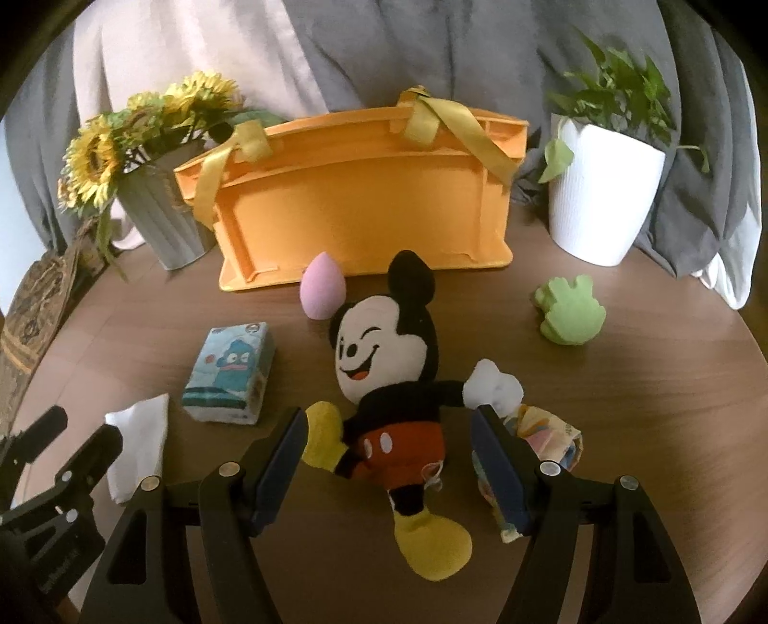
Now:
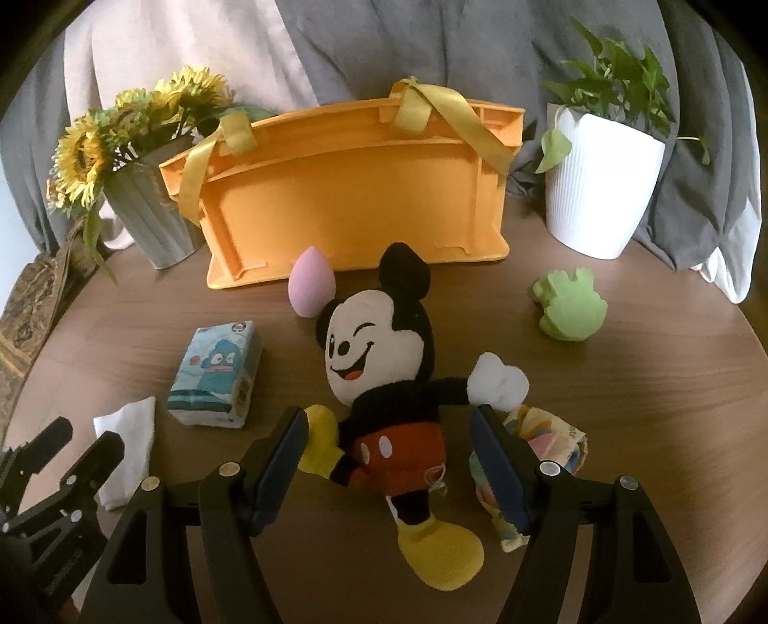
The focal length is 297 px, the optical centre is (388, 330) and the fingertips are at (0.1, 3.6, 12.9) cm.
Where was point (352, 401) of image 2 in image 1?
[359, 399]
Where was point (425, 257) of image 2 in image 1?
[431, 264]
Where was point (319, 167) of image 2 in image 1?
[331, 175]
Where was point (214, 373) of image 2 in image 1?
[229, 372]
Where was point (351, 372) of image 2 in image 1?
[358, 373]
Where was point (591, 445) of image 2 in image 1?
[587, 442]
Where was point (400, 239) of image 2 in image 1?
[407, 246]
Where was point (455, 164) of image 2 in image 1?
[462, 175]
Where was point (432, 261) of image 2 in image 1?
[438, 267]
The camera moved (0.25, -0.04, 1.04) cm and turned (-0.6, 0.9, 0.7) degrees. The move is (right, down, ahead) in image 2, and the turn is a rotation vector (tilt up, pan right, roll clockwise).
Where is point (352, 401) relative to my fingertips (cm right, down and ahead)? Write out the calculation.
Same point in image 1: (359, 399)
Lens distortion: small
Corrected for the turn = (359, 399) rotated by (0.6, -0.9, -0.7) degrees = (355, 396)
Disparity in y = 396 - 401 = -5 px, too small to triangulate
Depth by eye ~ 13.5 cm
Right of the camera = (x - centre x) * depth / focal length = (352 - 388) * 13.5 / 297 = -1.6 cm
Down from the camera = (y - centre y) * depth / focal length = (401 - 330) * 13.5 / 297 = 3.2 cm
Offset = (right, down, depth) - fingertips = (-1.6, 3.2, 13.5) - (0.1, 3.6, 12.9) = (-1.7, -0.4, 0.6) cm
Between the fingers? maybe
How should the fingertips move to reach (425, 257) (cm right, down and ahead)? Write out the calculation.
Same point in image 1: (431, 264)
Lens distortion: small
Corrected for the turn = (431, 264) rotated by (0.6, -0.9, -0.7) degrees = (426, 260)
Disparity in y = 260 - 257 = 3 px, too small to triangulate
Depth by eye ~ 24.6 cm
Right of the camera ~ 3.1 cm
Down from the camera ~ -6.2 cm
Offset = (right, down, depth) - fingertips = (3.1, -6.2, 24.6) - (0.1, 3.6, 12.9) = (3.0, -9.8, 11.7) cm
Between the fingers? no
